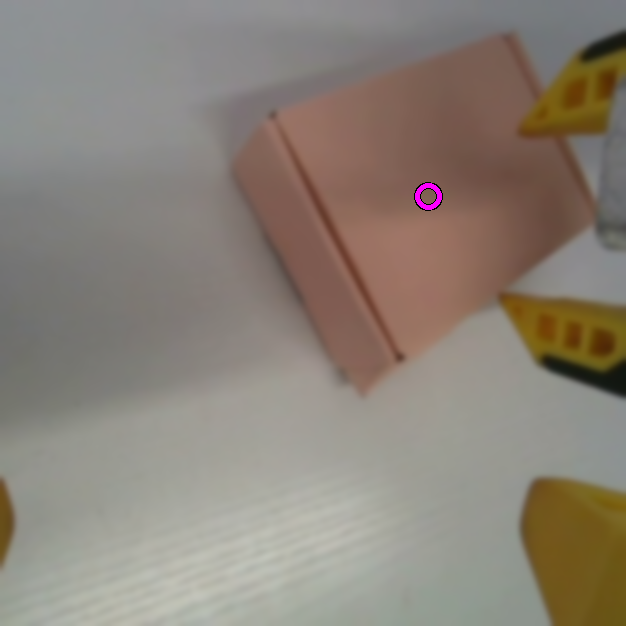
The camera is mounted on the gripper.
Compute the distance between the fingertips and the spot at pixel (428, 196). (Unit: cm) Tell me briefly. About 14.5 cm from the spot at pixel (428, 196).
